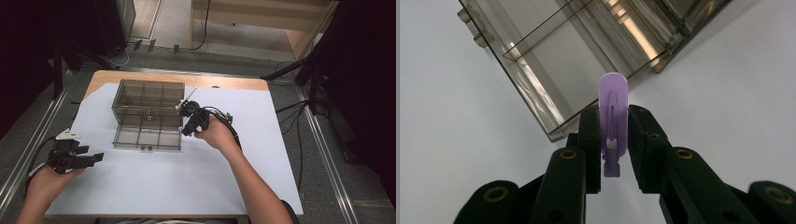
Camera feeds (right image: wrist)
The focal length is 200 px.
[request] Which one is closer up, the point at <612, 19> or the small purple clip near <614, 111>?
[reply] the small purple clip near <614, 111>
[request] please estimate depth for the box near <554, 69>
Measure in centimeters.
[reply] 16.9 centimeters
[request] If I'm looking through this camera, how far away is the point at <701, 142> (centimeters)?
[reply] 15.6 centimeters
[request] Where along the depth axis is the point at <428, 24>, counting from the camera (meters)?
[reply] 0.183 meters
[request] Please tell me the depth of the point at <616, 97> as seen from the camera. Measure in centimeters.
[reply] 8.7 centimeters
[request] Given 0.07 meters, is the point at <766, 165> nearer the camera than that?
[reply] no
